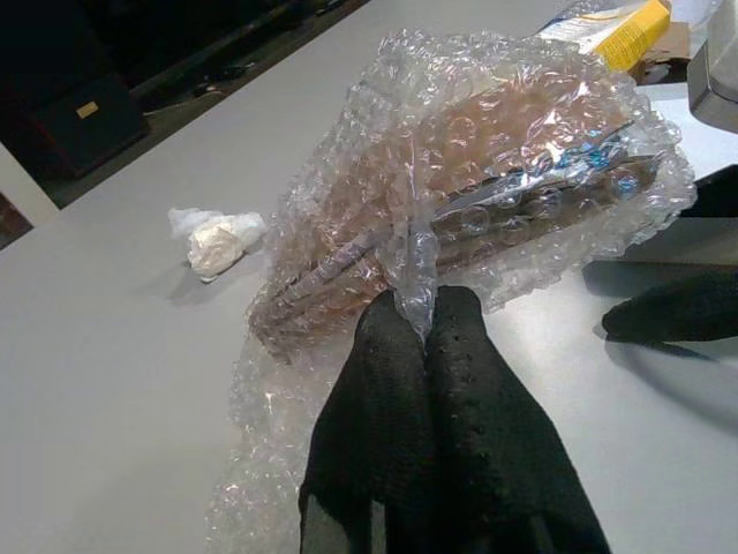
Please estimate how far the surface at (694, 91) lies from the surface at (447, 367). (Unit: centimetres) 15.7
closest to cam between the surface at (49, 536) and the surface at (710, 419)? surface at (710, 419)
hey which is further back, the surface at (447, 367) or the surface at (632, 174) surface at (632, 174)
Is the surface at (694, 91) nearer the camera than the surface at (579, 72), or is it the reverse? surface at (579, 72)
What is the depth value of the surface at (569, 474) in centimetres? 5.9
